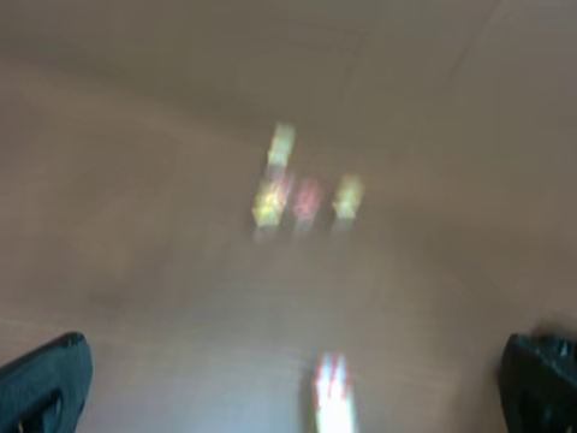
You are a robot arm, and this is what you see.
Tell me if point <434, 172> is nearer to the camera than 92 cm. yep
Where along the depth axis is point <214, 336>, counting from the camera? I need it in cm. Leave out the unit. 38.9
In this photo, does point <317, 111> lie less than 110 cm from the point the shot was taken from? yep
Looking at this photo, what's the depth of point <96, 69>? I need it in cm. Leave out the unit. 60.0
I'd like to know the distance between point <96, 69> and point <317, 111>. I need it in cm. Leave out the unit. 34.9
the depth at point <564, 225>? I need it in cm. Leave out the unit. 75.7
